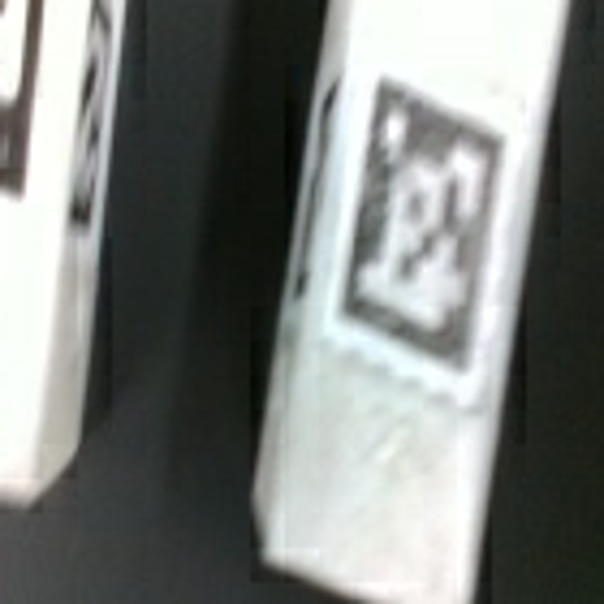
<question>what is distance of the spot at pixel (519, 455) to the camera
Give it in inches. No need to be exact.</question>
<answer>about 5 in</answer>
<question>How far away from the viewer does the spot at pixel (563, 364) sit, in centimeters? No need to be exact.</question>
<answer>about 13 cm</answer>
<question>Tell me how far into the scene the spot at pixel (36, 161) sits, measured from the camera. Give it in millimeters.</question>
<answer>about 85 mm</answer>
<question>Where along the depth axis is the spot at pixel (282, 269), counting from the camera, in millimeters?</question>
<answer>about 123 mm</answer>
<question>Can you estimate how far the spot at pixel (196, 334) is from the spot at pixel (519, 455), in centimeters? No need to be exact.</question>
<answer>about 6 cm</answer>
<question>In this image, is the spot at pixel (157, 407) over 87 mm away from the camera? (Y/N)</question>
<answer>Y</answer>
